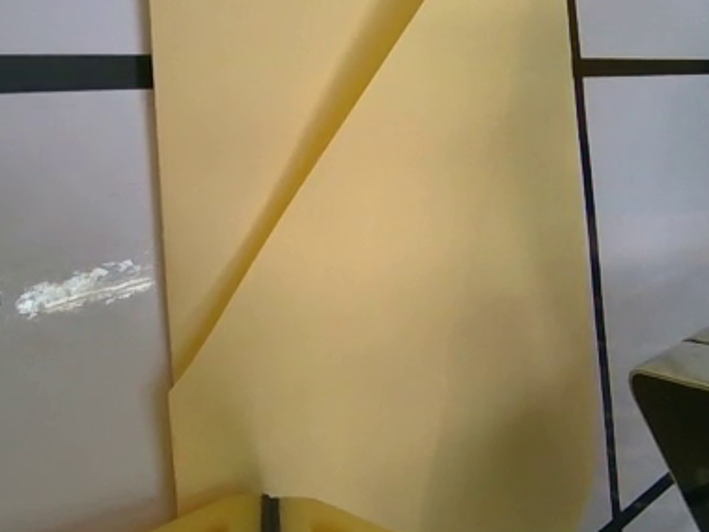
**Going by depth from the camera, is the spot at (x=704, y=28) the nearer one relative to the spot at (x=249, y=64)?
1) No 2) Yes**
1

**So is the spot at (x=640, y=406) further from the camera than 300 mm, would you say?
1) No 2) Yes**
1

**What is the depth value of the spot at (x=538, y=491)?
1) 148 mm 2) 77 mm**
1

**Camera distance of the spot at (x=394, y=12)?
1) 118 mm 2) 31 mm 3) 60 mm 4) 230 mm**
1

